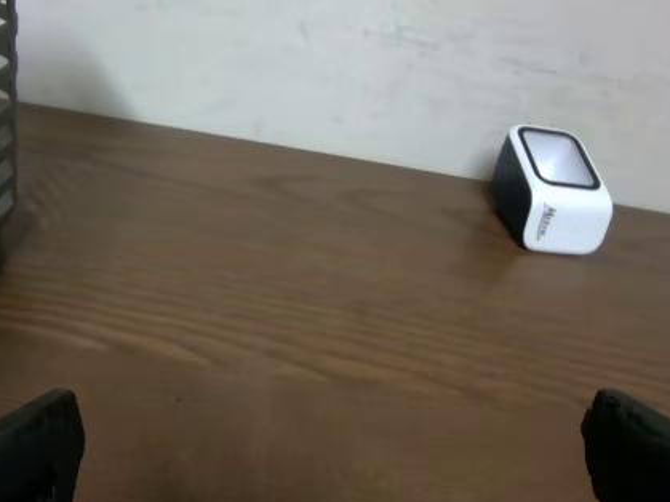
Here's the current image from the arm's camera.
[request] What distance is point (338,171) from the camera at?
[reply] 57.1 cm.
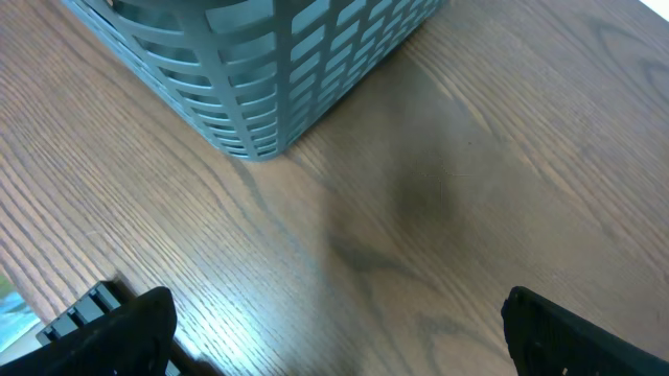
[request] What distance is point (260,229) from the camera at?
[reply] 33.5 cm.
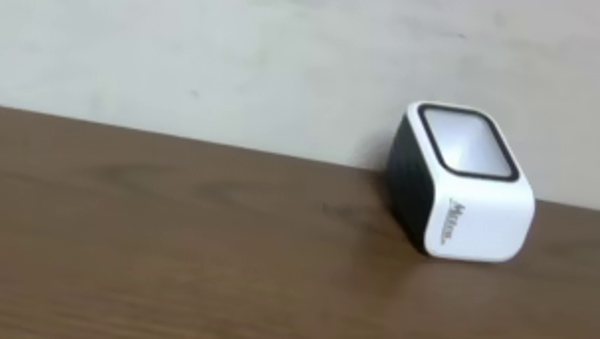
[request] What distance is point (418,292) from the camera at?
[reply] 47.2 cm.
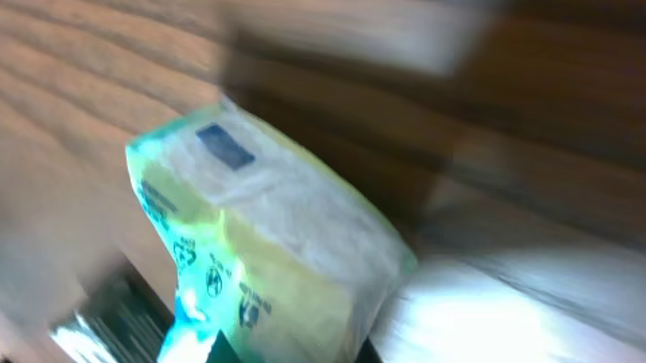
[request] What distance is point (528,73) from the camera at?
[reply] 6.3 cm.
